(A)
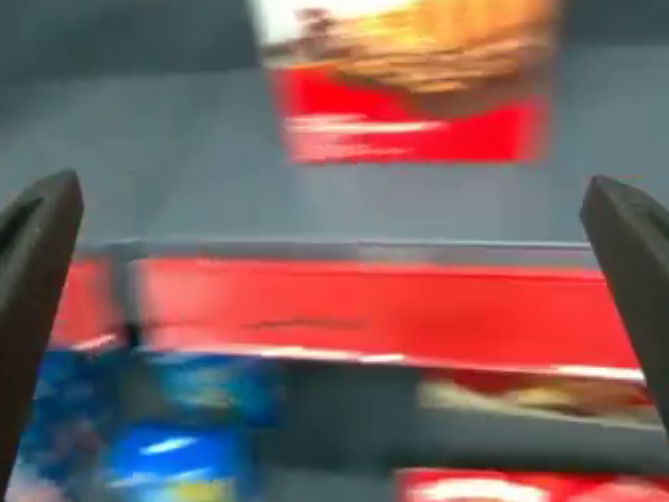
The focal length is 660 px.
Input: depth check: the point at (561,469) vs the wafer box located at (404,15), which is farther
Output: point at (561,469)
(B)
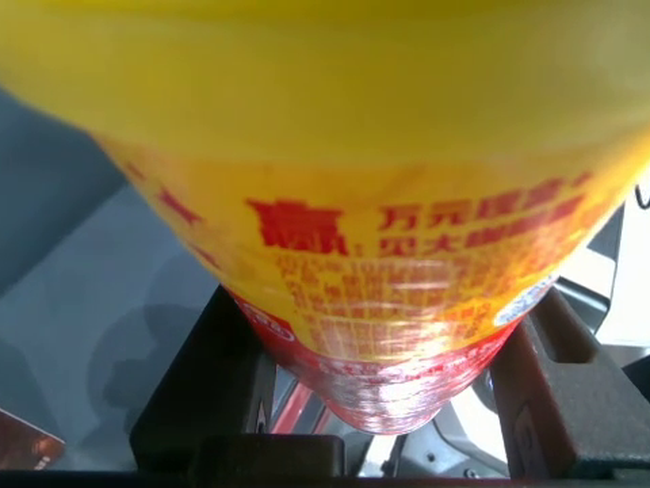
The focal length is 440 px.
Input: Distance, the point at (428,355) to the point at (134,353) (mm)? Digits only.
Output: 236
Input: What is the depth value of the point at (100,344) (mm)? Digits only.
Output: 264
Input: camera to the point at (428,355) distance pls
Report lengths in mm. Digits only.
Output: 70
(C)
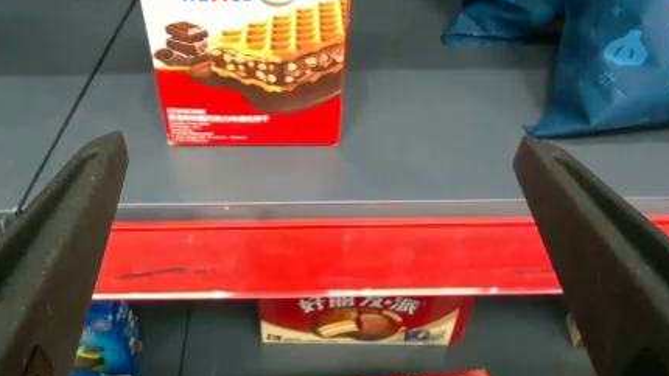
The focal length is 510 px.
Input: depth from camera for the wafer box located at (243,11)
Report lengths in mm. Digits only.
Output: 253
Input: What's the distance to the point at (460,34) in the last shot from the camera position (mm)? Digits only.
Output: 413
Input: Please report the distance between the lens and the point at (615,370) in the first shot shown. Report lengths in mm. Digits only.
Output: 256
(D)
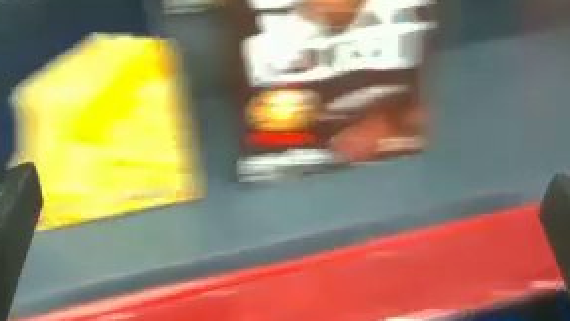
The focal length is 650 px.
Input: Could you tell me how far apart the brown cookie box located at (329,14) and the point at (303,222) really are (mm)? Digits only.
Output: 86
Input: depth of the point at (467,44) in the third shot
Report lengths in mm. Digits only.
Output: 412
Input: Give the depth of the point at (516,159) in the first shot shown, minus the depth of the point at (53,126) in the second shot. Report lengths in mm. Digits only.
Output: -64
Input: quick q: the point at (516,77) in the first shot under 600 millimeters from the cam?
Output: Yes
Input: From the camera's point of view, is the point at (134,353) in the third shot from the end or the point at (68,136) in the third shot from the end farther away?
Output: point at (68,136) in the third shot from the end
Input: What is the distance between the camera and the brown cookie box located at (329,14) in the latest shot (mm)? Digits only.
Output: 265
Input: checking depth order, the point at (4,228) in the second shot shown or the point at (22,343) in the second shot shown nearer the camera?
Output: point at (22,343) in the second shot shown
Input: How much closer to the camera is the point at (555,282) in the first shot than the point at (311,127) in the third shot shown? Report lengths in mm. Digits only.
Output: 56
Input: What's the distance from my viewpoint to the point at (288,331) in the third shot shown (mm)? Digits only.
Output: 673
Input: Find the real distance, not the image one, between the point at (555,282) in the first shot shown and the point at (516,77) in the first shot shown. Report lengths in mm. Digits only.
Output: 87
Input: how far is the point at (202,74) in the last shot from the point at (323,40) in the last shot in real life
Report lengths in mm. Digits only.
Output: 137
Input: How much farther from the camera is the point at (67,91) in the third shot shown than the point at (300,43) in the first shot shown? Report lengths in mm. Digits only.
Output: 67
